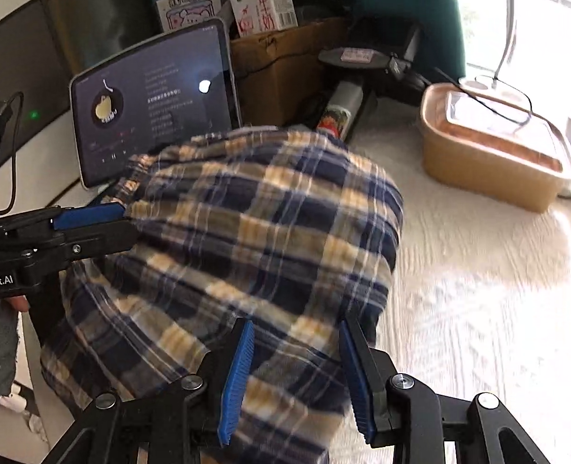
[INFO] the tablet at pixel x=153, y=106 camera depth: 12.1 inches
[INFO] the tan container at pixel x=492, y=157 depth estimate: 7.5 inches
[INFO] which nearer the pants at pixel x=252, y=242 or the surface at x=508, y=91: The pants at pixel x=252, y=242
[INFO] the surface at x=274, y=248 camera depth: 6.0 inches
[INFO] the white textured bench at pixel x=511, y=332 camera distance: 5.7 inches
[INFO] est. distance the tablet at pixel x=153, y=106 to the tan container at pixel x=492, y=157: 14.3 inches
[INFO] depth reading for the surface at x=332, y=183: 6.9 inches
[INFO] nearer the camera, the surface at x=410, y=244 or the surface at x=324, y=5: The surface at x=410, y=244
